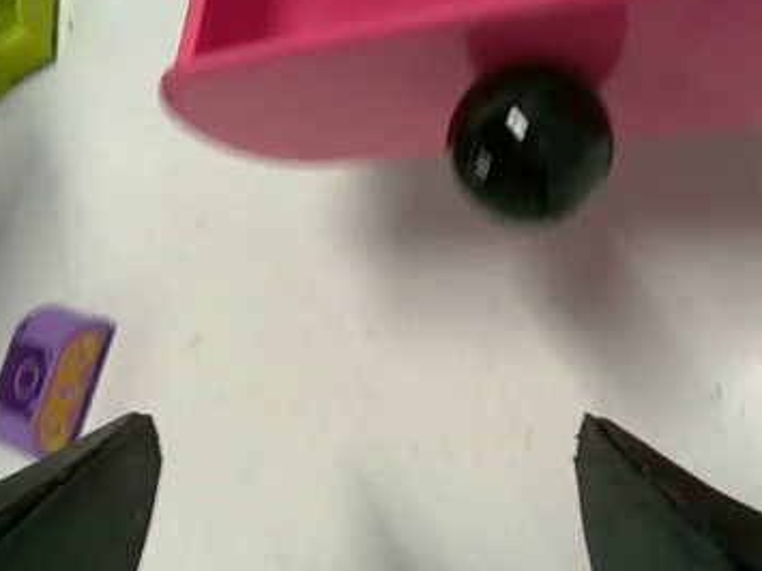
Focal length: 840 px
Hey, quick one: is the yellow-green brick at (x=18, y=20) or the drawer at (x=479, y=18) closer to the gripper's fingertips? the drawer
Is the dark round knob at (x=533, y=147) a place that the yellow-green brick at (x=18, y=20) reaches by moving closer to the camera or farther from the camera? closer
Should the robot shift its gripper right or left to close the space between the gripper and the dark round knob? right
